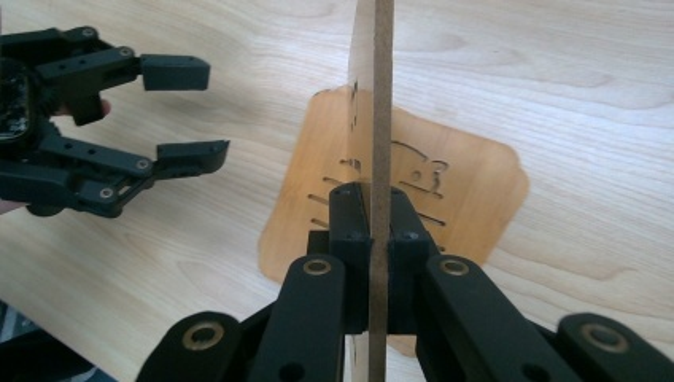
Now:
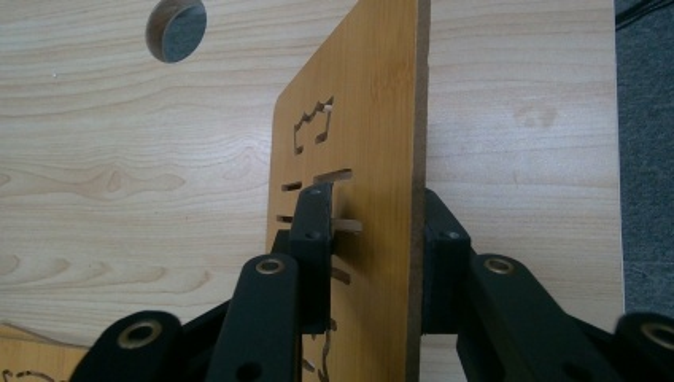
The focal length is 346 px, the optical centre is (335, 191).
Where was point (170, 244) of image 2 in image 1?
[632, 51]
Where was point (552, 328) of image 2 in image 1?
on the gripper
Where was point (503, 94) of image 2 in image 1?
out of view
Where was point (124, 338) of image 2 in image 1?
on the gripper
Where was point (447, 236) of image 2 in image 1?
on the gripper
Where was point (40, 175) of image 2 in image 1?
out of view
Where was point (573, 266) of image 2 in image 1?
out of view
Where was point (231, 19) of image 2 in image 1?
out of view
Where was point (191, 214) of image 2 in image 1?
out of view
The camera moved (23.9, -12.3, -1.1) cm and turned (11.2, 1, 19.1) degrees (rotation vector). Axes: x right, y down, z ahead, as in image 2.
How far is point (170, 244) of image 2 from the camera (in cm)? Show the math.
In image 1: (632, 51)
Lens distortion: small
With the camera's turn undone = (632, 51) rotated by (-11.2, -1, -19.1) degrees = (553, 47)
Parallax in x = 553 - 170 = 383 px
Pixels from centre = 553 - 335 = 218 px
Depth = (focal length · move right - pixels from centre · move ahead) / parallax = (346 · 23.9 - 218 · (-1.1)) / 383 = (8269.4 - (-239.8)) / 383 = 8509.2 / 383 = 22.2 cm
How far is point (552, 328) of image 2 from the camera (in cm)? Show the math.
In image 1: it moves with the camera, so can't triangulate
Depth ≈ 5.6 cm
